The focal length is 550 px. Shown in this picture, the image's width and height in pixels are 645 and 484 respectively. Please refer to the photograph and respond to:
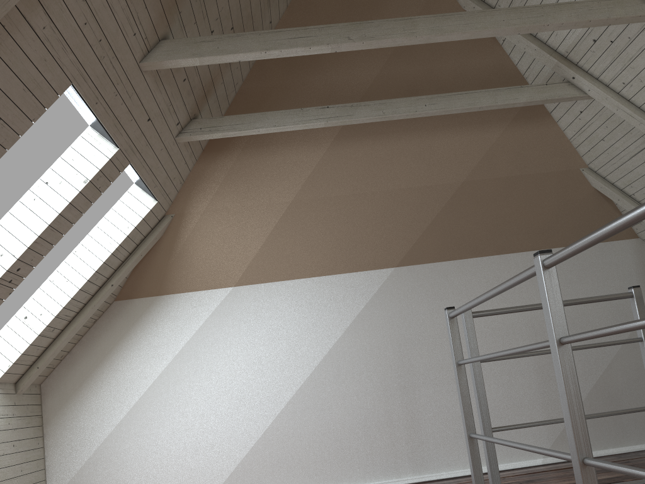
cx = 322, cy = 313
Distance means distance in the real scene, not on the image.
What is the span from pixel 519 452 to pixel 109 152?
274 centimetres

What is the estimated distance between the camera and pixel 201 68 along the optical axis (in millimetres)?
2445

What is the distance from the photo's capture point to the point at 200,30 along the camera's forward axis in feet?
7.38

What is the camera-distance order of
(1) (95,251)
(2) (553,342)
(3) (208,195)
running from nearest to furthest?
1. (2) (553,342)
2. (1) (95,251)
3. (3) (208,195)

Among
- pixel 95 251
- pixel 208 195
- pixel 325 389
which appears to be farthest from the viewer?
pixel 325 389

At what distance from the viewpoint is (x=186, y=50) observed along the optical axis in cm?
208

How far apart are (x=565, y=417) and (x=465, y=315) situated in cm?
88

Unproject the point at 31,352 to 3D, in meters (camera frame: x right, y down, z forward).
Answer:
(-1.52, 0.20, 2.89)

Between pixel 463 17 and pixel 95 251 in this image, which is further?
pixel 95 251

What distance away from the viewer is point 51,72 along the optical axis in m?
1.74

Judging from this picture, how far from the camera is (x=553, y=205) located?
3373 millimetres

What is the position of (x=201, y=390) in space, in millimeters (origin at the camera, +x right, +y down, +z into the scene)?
(-721, 454, 3296)

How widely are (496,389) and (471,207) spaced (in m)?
1.11

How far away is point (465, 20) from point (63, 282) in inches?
88.5

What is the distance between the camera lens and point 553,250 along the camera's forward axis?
3508 mm

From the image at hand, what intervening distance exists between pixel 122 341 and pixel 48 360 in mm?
429

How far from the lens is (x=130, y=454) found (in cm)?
323

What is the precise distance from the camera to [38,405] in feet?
10.5

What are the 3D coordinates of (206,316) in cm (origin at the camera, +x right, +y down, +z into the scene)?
(-70, 1, 336)

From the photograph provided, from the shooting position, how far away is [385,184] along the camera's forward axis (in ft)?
10.5

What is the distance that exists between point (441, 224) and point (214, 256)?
1.38m

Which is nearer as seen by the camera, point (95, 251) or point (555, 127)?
point (95, 251)

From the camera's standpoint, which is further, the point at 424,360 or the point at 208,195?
the point at 424,360
